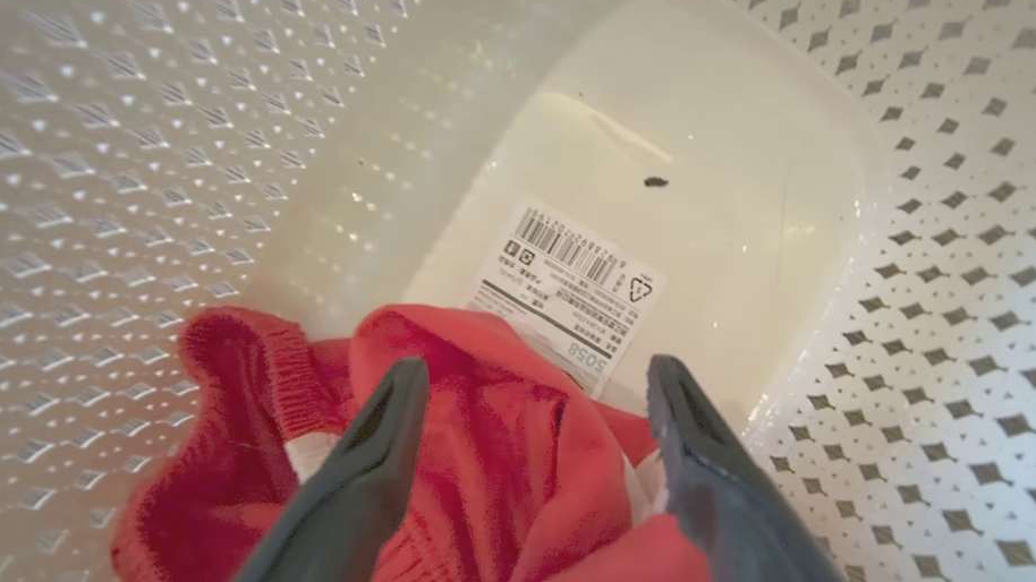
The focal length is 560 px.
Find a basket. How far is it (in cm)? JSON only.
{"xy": [1027, 197], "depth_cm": 13.6}
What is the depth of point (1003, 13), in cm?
12.5
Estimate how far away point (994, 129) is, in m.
0.143
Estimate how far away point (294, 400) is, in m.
0.186
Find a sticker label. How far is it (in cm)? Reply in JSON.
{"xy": [574, 276], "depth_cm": 21.3}
